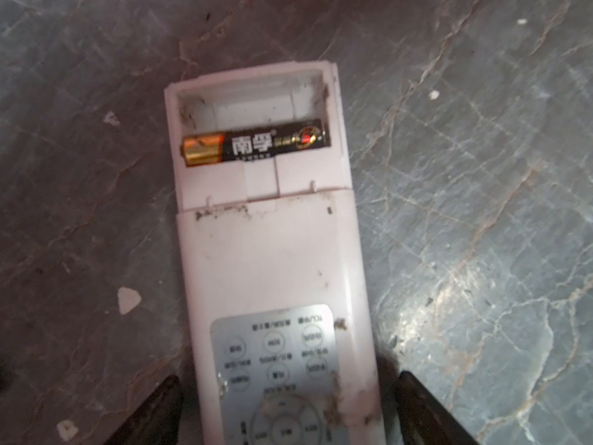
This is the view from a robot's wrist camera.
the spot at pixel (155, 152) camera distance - 98 millimeters.
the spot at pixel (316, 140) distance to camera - 87 millimeters.
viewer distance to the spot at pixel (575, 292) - 99 millimeters.
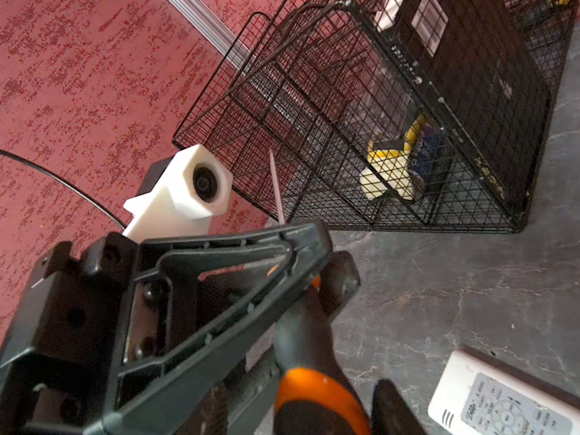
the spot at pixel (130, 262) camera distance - 134 millimeters.
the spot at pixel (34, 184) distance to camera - 558 millimeters.
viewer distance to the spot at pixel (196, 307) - 134 millimeters.
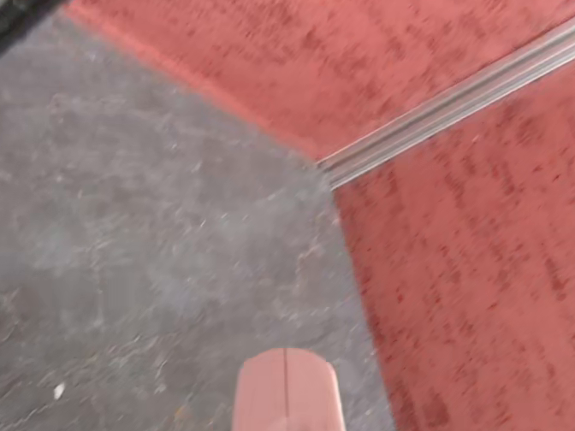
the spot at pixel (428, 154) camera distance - 794 millimeters.
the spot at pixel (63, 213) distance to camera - 390 millimeters.
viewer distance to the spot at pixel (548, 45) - 707 millimeters.
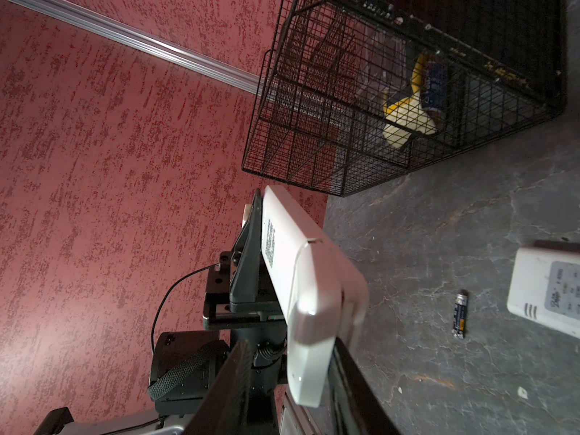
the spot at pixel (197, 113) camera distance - 671 millimeters.
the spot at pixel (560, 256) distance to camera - 188 millimeters.
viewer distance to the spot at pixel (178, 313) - 610 millimeters.
